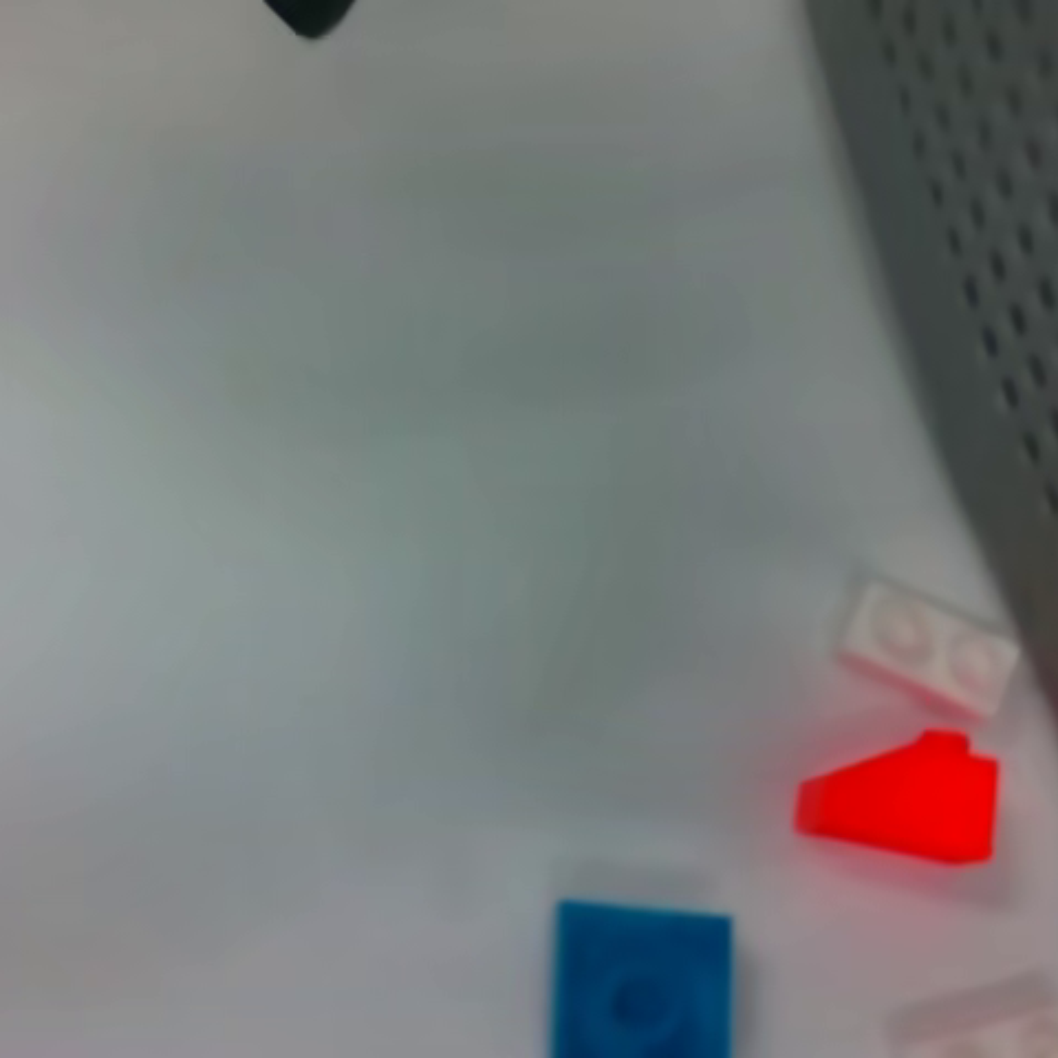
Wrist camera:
If a box is put right beside the red block at <902, 801> on its left-hand side in the picture, is it horizontally closer to the blue block at <642, 979> than the red block at <902, 801> is?
Options: no | yes
=> yes
If fog creeps into the image from the top edge, which of the red block at <902, 801> or the white block at <924, 640> is swallowed first?
Options: the white block | the red block
=> the white block
Which side of the photo, top or bottom, should a crop start from so that the blue block at <642, 979> disappears before the red block at <902, 801>?
Options: top | bottom
=> bottom
Sweeping your eyes across from the left edge, would the white block at <924, 640> be seen after or before the midpoint?
Options: before | after
=> after
Hooking the red block at <902, 801> and towing it rightward across the picture would take it which way, away from the centre or toward the centre?
Options: away from the centre | toward the centre
=> away from the centre
Which direction, left or right, in the image should the white block at <924, 640> be carried to place it onto the blue block at <642, 979>?
Options: right | left
=> left
